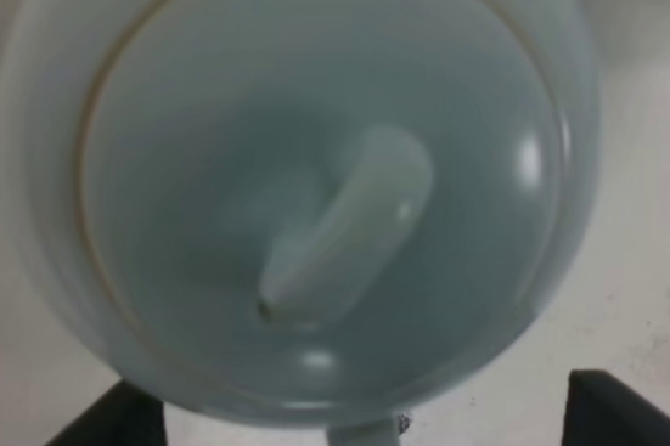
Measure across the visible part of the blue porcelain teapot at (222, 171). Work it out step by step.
Actual size ≈ 11.7 cm
Edge pixels: (7, 171), (597, 171)
Size in pixels = 597 - 7 = 590 px
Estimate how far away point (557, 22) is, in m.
0.142
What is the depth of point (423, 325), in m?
0.075
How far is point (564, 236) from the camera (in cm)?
16.0
